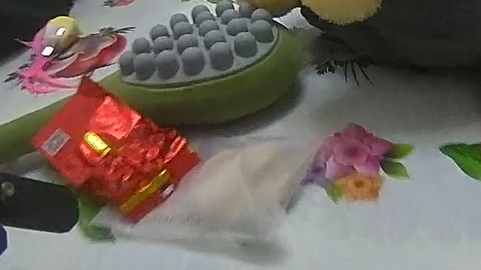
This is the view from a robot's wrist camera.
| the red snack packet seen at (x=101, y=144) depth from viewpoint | 279 millimeters |
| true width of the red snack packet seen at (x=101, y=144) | 56 millimeters |
